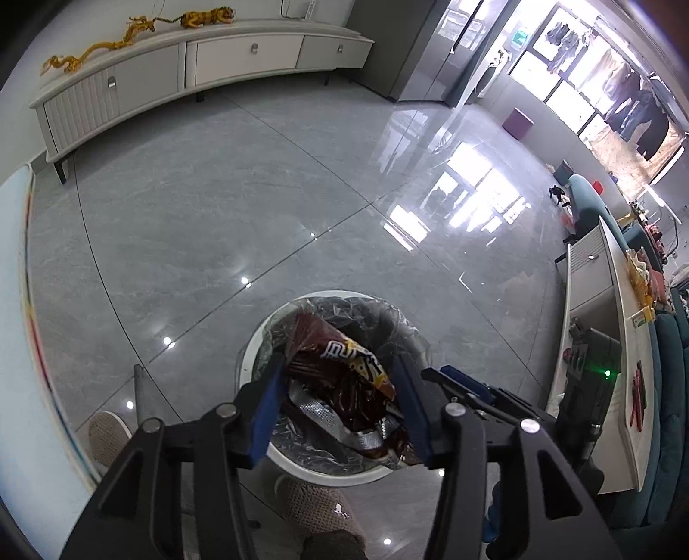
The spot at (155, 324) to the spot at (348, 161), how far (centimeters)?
85.5

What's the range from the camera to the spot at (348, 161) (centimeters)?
93.7

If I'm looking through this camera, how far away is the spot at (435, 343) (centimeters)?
68.5

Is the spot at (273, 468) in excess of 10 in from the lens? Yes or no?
yes

